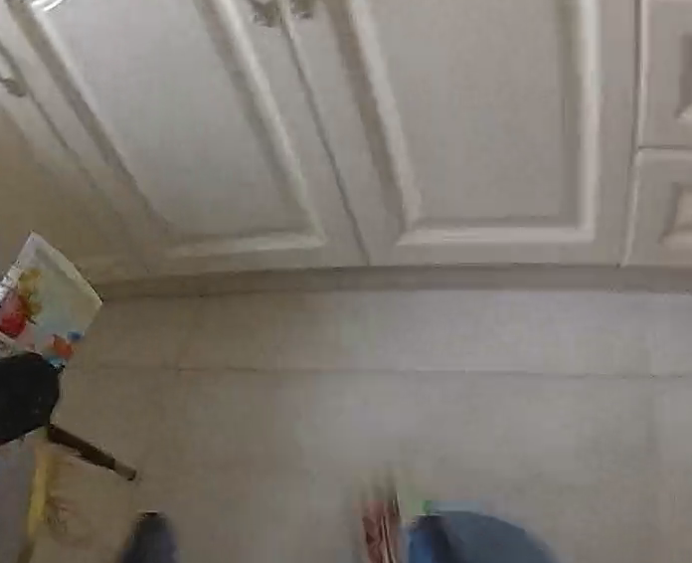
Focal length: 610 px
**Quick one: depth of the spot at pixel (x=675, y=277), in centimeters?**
Roughly 85.9 cm

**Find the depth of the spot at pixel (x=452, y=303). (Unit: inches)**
Roughly 38.2 in

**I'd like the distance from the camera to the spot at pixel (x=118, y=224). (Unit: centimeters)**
Roughly 97.0 cm

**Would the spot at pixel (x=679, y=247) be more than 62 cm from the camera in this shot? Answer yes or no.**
Yes

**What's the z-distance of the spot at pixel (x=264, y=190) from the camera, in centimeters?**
Roughly 87.3 cm

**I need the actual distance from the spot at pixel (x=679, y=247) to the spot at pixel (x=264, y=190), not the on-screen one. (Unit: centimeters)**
Roughly 60.5 cm

